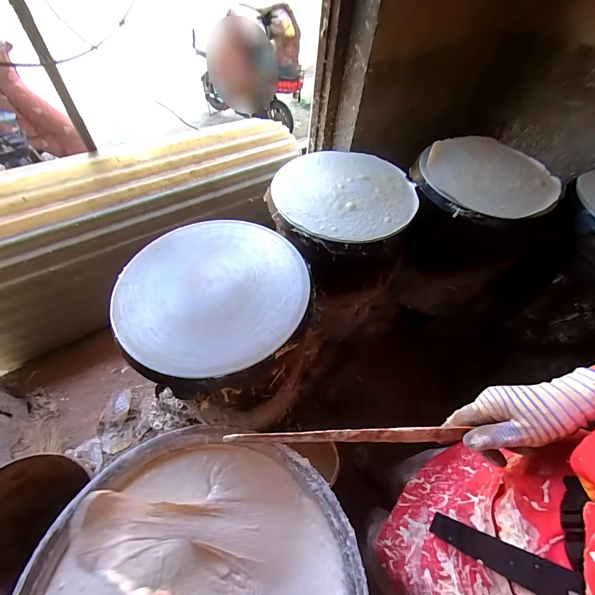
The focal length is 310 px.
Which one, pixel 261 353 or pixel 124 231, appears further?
pixel 124 231

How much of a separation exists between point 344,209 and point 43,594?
2.912 feet

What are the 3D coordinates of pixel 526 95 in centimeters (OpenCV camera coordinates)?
(89.1, -78.5, 119.7)

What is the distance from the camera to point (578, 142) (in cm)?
115.3

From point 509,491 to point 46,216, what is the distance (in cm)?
148.0

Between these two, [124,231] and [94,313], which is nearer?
[124,231]

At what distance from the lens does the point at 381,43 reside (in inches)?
34.73

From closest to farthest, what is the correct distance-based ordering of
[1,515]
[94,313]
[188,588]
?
[188,588] < [1,515] < [94,313]

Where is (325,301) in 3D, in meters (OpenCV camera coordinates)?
(0.081, 0.012, 0.892)

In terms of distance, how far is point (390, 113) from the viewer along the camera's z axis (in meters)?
1.09

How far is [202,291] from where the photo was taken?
599mm

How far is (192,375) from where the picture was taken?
0.50 metres

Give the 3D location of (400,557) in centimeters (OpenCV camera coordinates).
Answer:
(18.3, 46.1, 54.7)

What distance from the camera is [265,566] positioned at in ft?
1.69

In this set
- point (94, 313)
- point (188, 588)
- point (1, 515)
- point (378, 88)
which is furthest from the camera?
point (94, 313)

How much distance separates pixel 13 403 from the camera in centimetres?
116.5

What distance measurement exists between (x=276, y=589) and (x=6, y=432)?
1.12 metres

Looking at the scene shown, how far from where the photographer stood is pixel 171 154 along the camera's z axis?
1.26 meters

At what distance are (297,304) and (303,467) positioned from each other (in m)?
0.30

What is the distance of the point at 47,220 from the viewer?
3.679 ft

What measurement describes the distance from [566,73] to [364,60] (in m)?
0.82

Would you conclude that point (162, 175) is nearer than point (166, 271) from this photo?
No

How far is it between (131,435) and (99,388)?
285mm
